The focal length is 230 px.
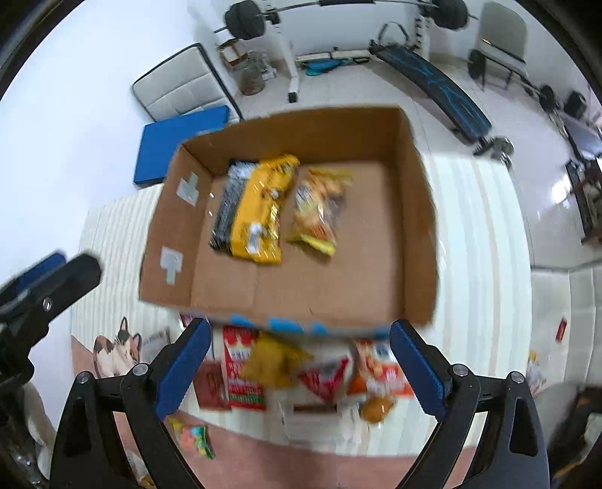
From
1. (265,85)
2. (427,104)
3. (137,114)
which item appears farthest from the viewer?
(265,85)

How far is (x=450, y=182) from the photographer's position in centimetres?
26.9

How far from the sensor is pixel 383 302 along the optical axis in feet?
0.84

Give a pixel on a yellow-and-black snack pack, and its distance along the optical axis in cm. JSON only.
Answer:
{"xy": [252, 211], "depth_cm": 29.3}

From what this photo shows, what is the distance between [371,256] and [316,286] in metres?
0.08

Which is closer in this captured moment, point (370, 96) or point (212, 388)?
point (212, 388)

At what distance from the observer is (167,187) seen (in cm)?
26.6

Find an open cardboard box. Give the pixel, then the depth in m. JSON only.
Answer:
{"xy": [418, 211], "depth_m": 0.214}

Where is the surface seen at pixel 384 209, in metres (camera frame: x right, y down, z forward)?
(0.110, -0.060, 0.283)

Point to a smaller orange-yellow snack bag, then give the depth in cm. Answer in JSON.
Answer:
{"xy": [320, 211], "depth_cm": 28.2}

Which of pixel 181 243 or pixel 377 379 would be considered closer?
pixel 377 379

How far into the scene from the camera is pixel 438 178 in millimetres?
275

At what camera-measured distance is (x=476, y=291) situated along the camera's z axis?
0.742 ft

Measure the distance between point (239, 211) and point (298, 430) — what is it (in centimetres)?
30.0

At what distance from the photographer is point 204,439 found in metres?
0.27

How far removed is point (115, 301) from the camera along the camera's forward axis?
38.5cm

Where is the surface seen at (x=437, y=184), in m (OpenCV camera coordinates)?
(0.194, -0.100, 0.275)

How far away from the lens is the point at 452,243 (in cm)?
25.0

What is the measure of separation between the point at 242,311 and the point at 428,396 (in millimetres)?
258

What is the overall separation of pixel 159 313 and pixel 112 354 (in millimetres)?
240
